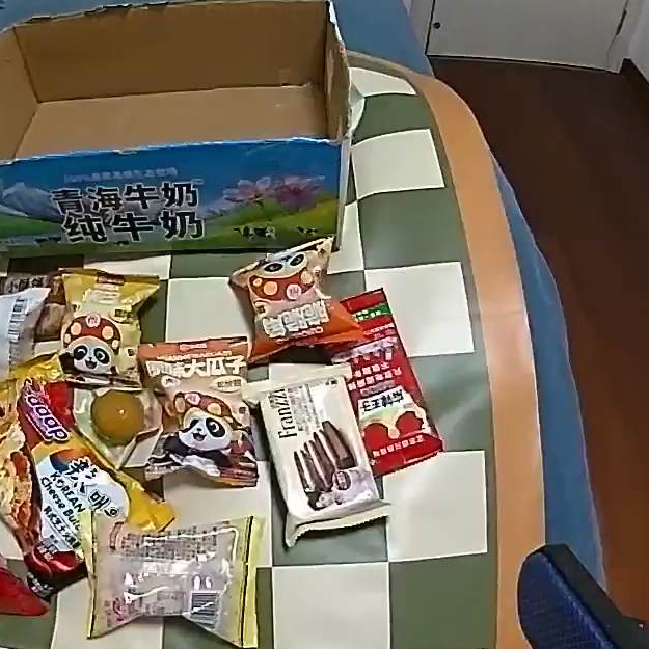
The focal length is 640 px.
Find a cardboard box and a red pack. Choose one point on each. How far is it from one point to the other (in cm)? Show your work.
Cardboard box: at (179, 126), depth ≈ 52.2 cm
Red pack: at (391, 415), depth ≈ 39.5 cm
Difference across the image ≈ 27.9 cm
Depth difference = 52.2 − 39.5 = 12.7 cm
Straight-line distance = √(difference across the image² + depth difference²) = √(27.9² + 12.7²) = 30.7 cm
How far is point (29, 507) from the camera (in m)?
0.382
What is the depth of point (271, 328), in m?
0.422
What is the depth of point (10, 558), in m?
0.372
